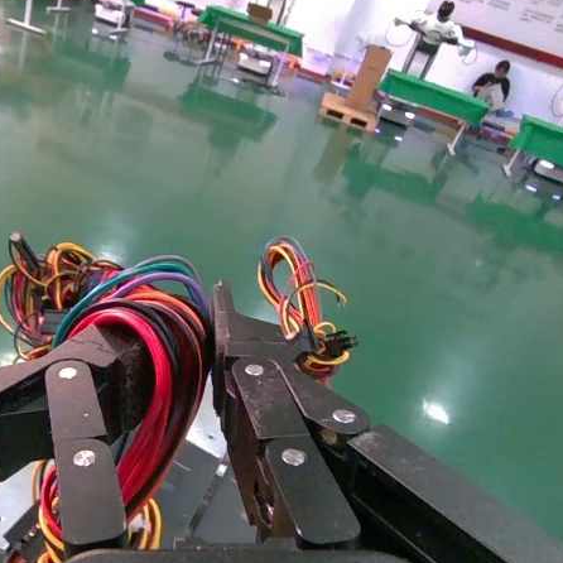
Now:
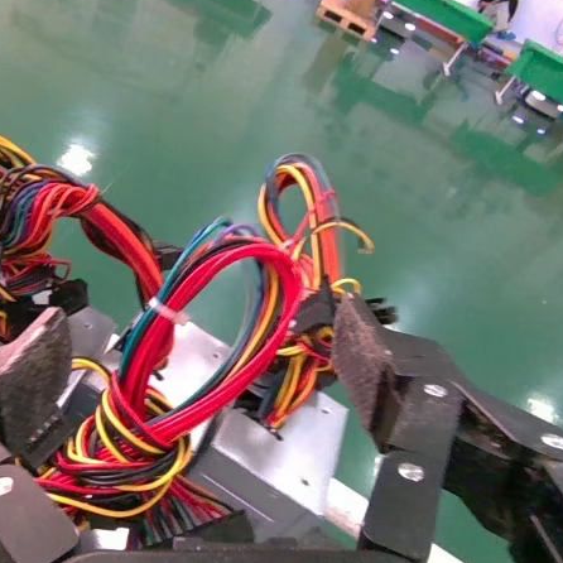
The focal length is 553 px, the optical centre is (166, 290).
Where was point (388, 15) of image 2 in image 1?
[387, 107]
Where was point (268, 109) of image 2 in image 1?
[284, 202]
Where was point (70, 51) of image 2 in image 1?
[96, 169]
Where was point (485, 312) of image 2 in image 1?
[528, 377]
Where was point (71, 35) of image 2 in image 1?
[96, 156]
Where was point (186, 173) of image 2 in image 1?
[212, 268]
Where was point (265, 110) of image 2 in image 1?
[281, 204]
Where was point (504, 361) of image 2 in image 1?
[557, 426]
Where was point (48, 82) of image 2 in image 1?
[79, 199]
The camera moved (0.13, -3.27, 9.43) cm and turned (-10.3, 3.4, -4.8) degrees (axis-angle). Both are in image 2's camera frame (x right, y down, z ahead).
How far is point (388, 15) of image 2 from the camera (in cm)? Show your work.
In image 1: (387, 107)
Lens distortion: small
Corrected for the turn = (387, 107) rotated by (10.3, -3.4, 4.8) degrees = (384, 14)
Shift in x = 384 - 388 = -4 px, too small to triangulate
Depth by eye ≈ 489.8 cm
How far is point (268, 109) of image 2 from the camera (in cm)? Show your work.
In image 1: (284, 202)
Lens distortion: small
Corrected for the turn = (284, 202) rotated by (10.3, -3.4, 4.8) degrees = (266, 107)
Shift in x = 266 - 268 = -2 px, too small to triangulate
Depth by eye ≈ 312.0 cm
